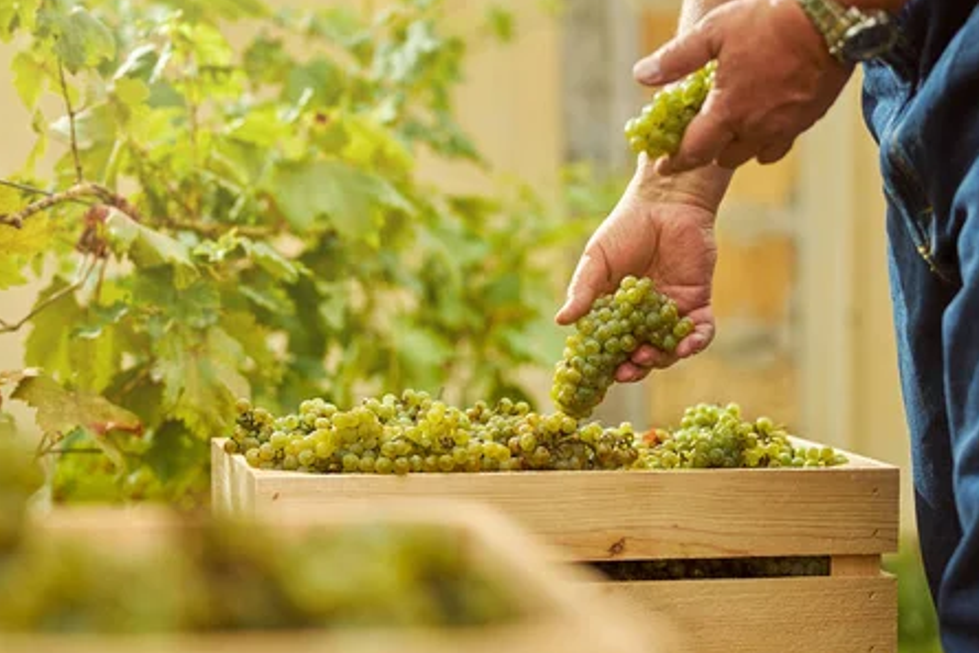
longest side of the wooden plank at (x=643, y=508): 0.48 m.
d(the wristwatch at (x=841, y=20), the wooden plank at (x=643, y=508)): 0.37 m.
